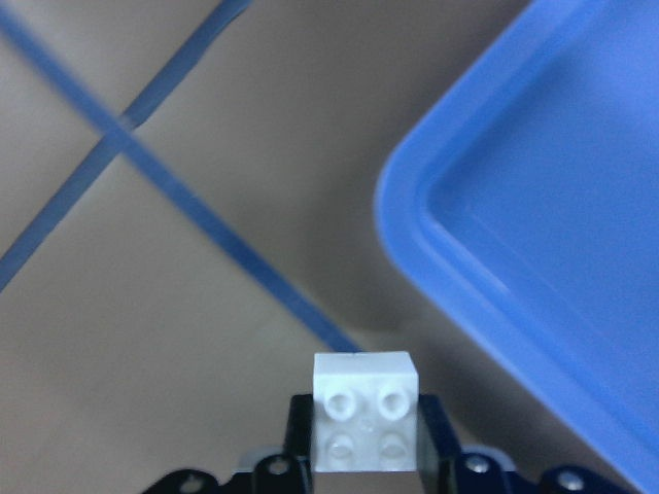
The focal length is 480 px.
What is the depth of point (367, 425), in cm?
15.2
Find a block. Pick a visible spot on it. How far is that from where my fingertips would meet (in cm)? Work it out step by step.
Where the fingertips would meet: at (369, 420), depth ≈ 16.0 cm
Block: at (365, 391), depth ≈ 15.2 cm
Forward = object depth − fingertip depth = 15.2 − 16.0 = -0.8 cm
Right of the fingertips ≈ -0.2 cm
Down from the fingertips ≈ -1.2 cm
Total distance = √(forward² + right² + down²) = √((-0.8)² + (-0.2)² + (-1.2)²) = 1.5 cm
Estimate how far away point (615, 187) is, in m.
0.22
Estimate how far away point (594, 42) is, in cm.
21.3
